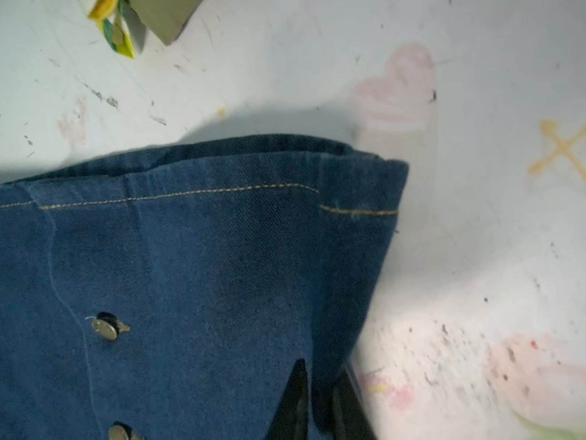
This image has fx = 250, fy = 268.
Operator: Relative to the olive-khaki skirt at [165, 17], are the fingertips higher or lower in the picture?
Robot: lower
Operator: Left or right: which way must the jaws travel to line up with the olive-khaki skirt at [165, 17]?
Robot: left
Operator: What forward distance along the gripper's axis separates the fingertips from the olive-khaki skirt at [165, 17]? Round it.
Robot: approx. 3 inches
